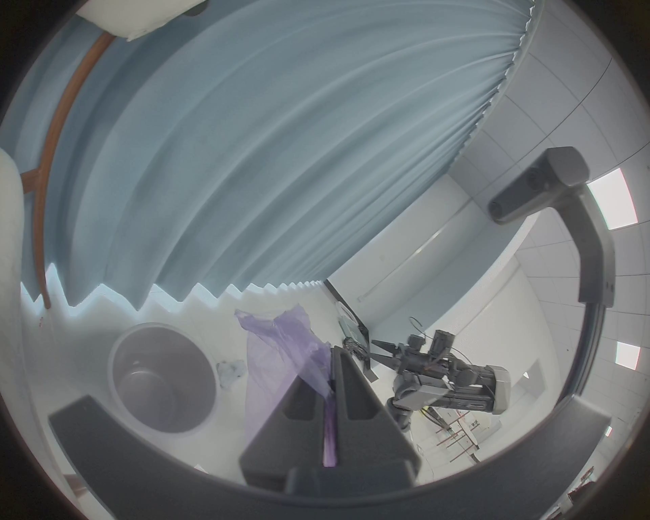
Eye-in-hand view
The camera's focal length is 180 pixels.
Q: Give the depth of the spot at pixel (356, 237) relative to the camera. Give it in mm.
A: Its depth is about 1702 mm.
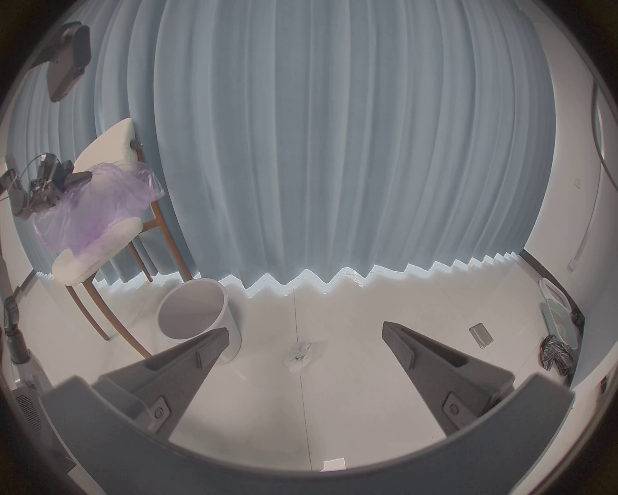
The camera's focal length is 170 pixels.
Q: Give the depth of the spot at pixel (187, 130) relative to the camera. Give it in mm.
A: Its depth is about 412 mm.
